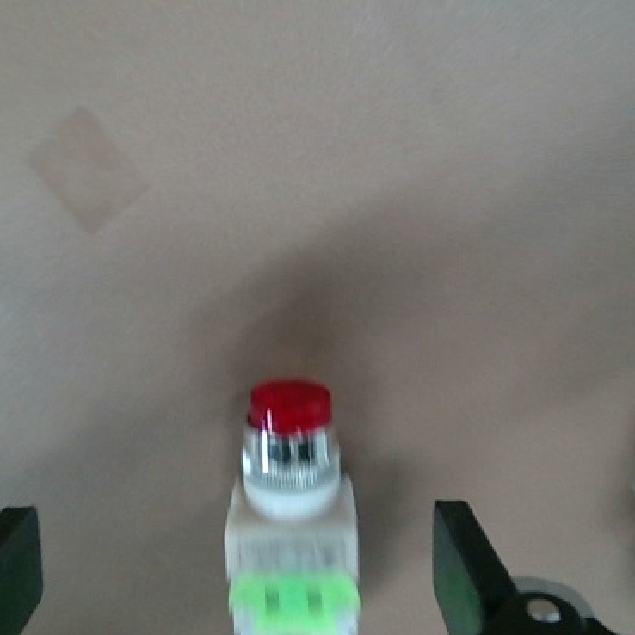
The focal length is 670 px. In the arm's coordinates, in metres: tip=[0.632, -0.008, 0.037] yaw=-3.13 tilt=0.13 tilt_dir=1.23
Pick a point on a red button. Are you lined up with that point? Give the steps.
Red button: at (286, 406)
Where the gripper would land: (246, 485)
Offset right in the picture ≈ 0.011 m
Offset up in the picture ≈ 0.021 m
Picture right, in the arm's axes = (cos(yaw), sin(yaw)) = (cos(-3.13), sin(-3.13)) = (-1.000, -0.012)
Picture up, in the arm's axes = (-sin(yaw), cos(yaw)) = (0.012, -1.000)
Move = offset right * picture right + offset up * picture up = 0.011 * (-1.000, -0.012) + 0.021 * (0.012, -1.000) = (-0.011, -0.021) m
New position = tip + move = (0.632, -0.008) + (-0.011, -0.021) = (0.621, -0.029) m
Distance to move = sqrt((-0.011)^2 + (-0.021)^2) = 0.024 m
Lined up (within 0.02 m)? 0.024 >= 0.02, so no
